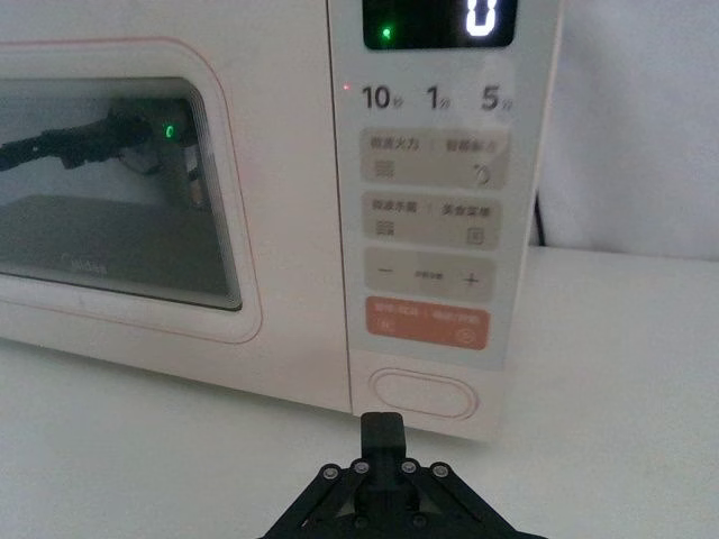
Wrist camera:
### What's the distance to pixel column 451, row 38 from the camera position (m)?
0.152 meters

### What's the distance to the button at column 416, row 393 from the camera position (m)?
0.235 meters

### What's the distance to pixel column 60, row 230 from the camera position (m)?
0.265 meters

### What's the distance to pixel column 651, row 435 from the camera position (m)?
0.260 meters

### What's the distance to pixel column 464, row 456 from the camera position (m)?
0.253 meters

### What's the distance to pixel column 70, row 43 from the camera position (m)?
0.197 meters

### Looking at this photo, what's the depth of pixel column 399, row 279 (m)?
0.204 meters

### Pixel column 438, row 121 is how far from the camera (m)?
0.166 meters

